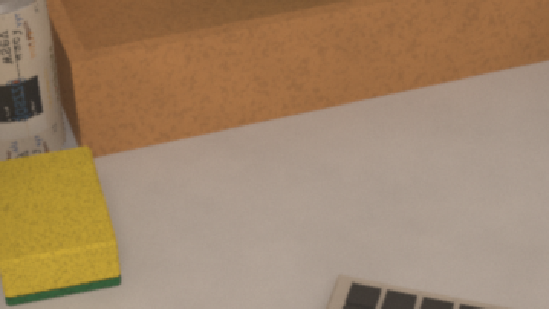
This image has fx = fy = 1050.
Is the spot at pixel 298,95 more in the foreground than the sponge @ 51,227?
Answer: no
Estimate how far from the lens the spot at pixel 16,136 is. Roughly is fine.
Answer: roughly 67 centimetres
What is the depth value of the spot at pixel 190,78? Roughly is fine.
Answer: roughly 70 centimetres
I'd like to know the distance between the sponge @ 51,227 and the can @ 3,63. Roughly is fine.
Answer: roughly 12 centimetres
